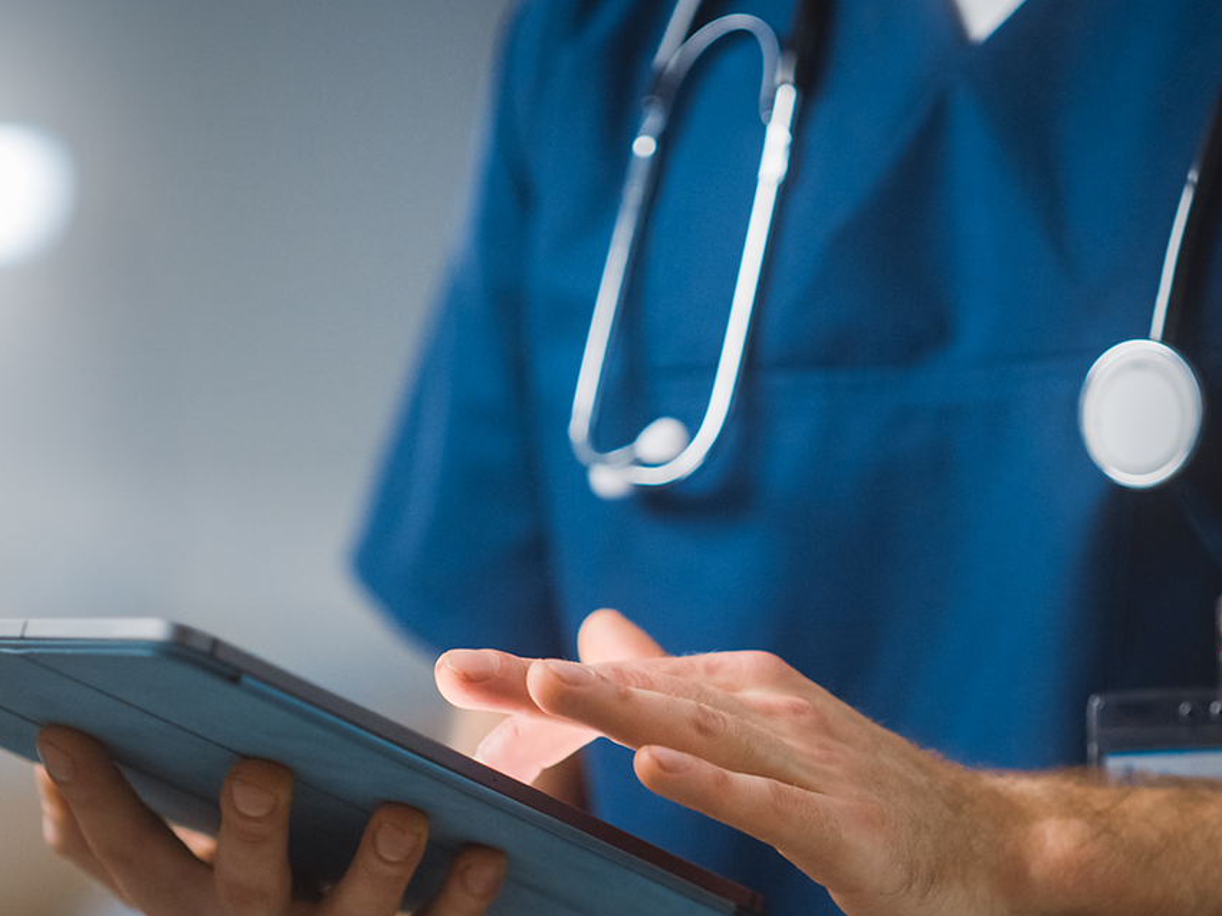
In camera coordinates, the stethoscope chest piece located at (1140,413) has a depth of 73.3 centimetres.
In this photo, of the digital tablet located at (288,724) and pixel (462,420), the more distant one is pixel (462,420).
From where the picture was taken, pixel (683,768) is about 60.5 centimetres away.
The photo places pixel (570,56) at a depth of 95.0 centimetres.
